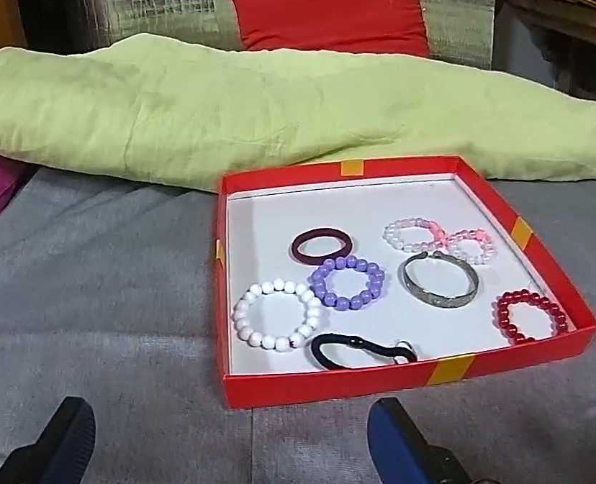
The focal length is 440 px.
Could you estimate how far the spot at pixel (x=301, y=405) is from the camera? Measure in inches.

10

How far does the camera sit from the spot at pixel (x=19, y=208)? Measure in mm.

446

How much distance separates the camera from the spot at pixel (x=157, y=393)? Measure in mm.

260

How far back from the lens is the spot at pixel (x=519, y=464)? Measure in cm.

21

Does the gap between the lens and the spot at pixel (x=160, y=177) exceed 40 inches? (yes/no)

No

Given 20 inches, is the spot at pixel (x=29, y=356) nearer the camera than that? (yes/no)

Yes

